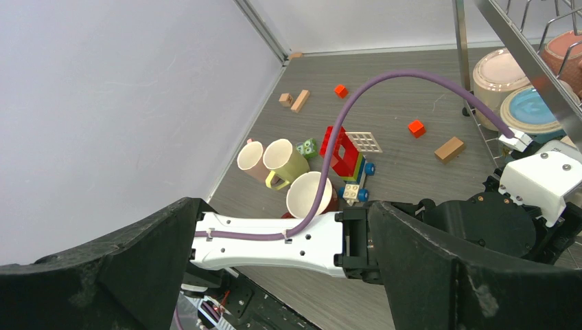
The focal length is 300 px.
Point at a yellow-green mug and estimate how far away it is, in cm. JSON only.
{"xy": [283, 161], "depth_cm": 71.9}
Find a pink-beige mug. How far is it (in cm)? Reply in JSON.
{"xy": [249, 159], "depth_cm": 77.2}
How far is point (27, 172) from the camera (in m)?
0.67
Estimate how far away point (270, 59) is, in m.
1.11
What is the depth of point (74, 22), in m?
0.67
